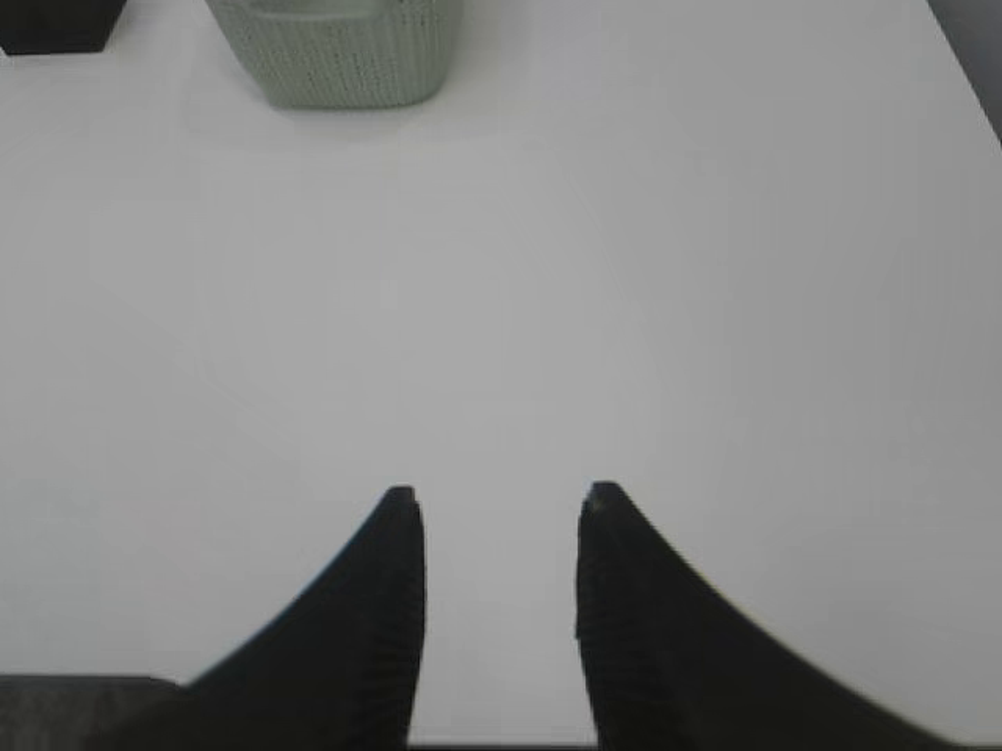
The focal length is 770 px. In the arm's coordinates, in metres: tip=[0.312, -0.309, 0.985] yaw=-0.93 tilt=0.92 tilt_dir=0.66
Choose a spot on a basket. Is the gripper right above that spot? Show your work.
Basket: pixel (335, 55)
Going straight down, the gripper lands at: (506, 660)
Offset right in the image: about -0.095 m
Offset up in the image: about 0.335 m
Image right, in the arm's axes = (cos(yaw), sin(yaw)) = (cos(-0.93), sin(-0.93)) = (0.598, -0.802)
Image up, in the arm's axes = (-sin(yaw), cos(yaw)) = (0.802, 0.598)
Move = offset right * image right + offset up * image up = -0.095 * (0.598, -0.802) + 0.335 * (0.802, 0.598) = (0.212, 0.277) m
Target = tip + move = (0.312, -0.309) + (0.212, 0.277) = (0.524, -0.032) m
Length of the move = sqrt(0.212^2 + 0.277^2) = 0.349 m
Lined up (within 0.02 m)? 0.349 >= 0.02, so no
